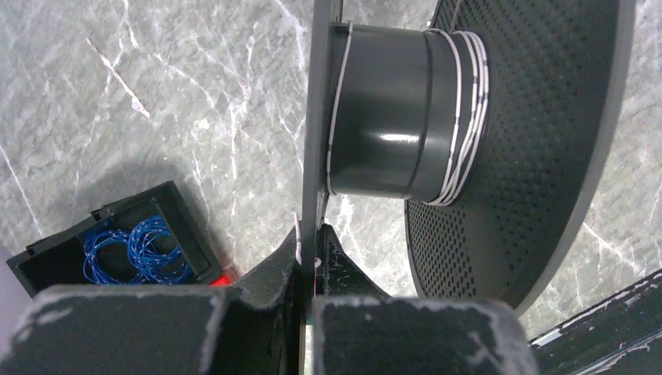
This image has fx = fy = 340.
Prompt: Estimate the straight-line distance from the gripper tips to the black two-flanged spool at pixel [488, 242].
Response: 2.7 in from the fingertips.

